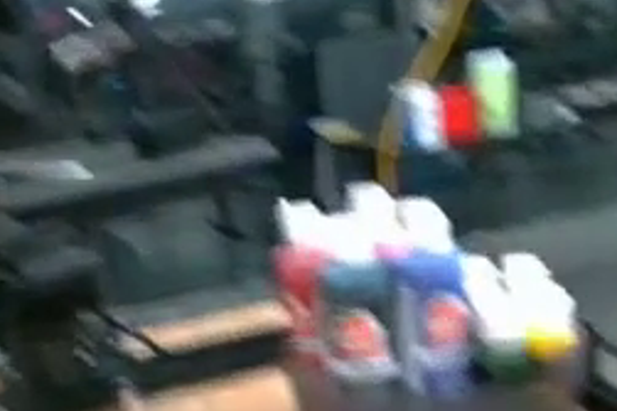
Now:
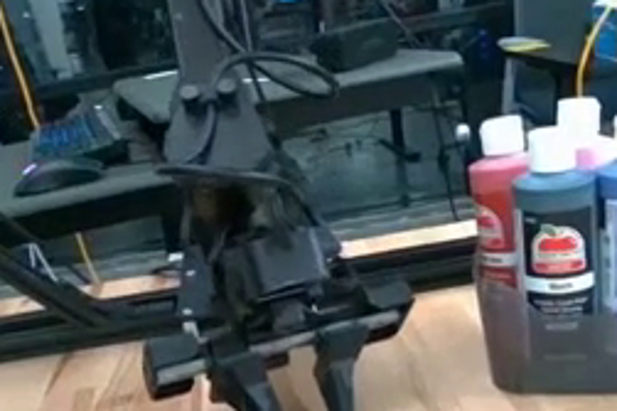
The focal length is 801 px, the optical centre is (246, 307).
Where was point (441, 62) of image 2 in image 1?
[251, 147]
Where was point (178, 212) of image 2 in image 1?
out of view
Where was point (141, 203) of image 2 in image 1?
out of view
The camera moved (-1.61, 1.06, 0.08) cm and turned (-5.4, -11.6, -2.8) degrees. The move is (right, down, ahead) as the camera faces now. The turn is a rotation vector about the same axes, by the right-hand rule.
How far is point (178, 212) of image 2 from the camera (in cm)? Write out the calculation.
In image 1: out of view, so can't triangulate
Depth ≈ 110.2 cm
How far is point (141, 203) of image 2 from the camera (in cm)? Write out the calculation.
In image 1: out of view, so can't triangulate
Depth ≈ 108.3 cm
